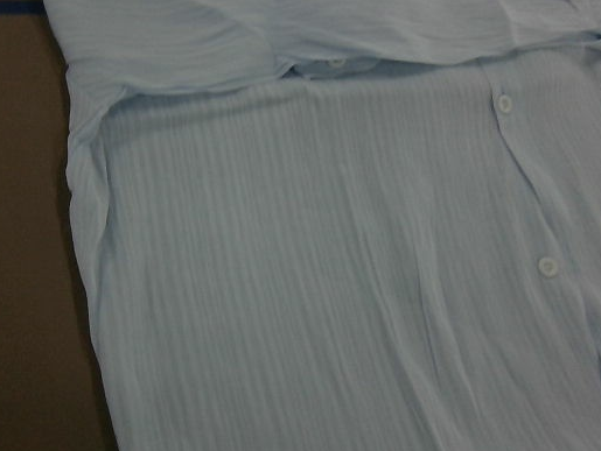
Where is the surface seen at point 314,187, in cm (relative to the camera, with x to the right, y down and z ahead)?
(0.8, -2.1, 29.9)

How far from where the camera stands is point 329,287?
0.283 m

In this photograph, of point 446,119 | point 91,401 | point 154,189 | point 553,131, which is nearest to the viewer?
point 91,401

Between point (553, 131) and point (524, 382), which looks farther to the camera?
point (553, 131)

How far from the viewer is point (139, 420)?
23.7cm

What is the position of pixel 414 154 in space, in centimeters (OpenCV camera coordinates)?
(6.8, -4.3, 32.5)

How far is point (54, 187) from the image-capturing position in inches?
10.17

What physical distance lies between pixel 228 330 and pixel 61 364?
75mm

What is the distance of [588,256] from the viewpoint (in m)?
0.342

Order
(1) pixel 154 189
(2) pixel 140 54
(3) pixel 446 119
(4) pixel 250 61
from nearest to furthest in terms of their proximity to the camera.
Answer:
(1) pixel 154 189, (2) pixel 140 54, (4) pixel 250 61, (3) pixel 446 119

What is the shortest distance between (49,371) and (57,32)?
17.4 cm

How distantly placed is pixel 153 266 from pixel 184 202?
0.036m

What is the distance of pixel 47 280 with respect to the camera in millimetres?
244

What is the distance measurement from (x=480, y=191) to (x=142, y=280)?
8.02 inches

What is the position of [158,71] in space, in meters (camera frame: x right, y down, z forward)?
(-0.077, -0.084, 0.290)

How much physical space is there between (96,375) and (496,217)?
23.7 cm

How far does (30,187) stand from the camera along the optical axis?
0.837ft

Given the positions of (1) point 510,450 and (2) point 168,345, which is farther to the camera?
(1) point 510,450

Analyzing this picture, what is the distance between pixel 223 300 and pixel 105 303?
54 millimetres

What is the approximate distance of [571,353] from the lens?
31.4 cm

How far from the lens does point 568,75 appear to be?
39.4 centimetres

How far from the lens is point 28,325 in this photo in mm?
236

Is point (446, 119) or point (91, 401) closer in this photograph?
point (91, 401)
